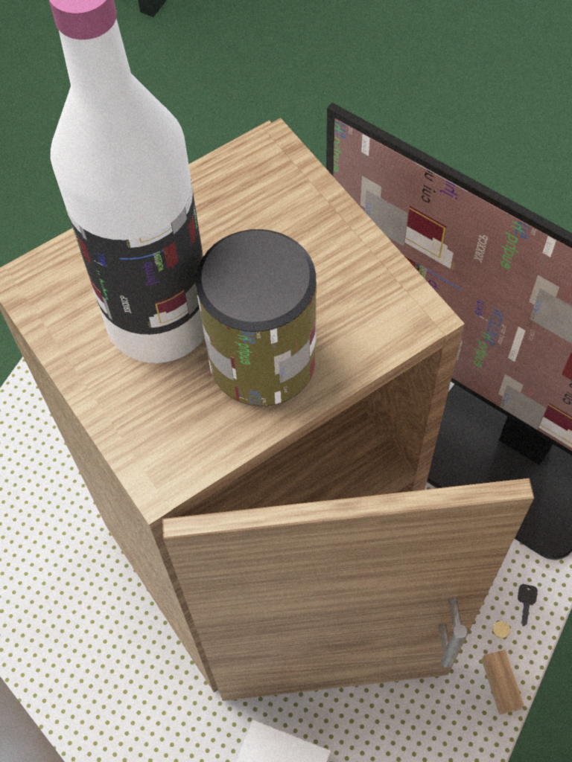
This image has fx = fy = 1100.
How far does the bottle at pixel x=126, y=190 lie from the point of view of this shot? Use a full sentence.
Measured from the camera, the bottle at pixel x=126, y=190 is 23.7 in away.

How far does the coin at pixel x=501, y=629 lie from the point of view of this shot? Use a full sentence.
Measured from the camera, the coin at pixel x=501, y=629 is 47.3 in away.

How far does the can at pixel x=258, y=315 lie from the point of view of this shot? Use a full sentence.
Measured from the camera, the can at pixel x=258, y=315 is 25.9 in away.

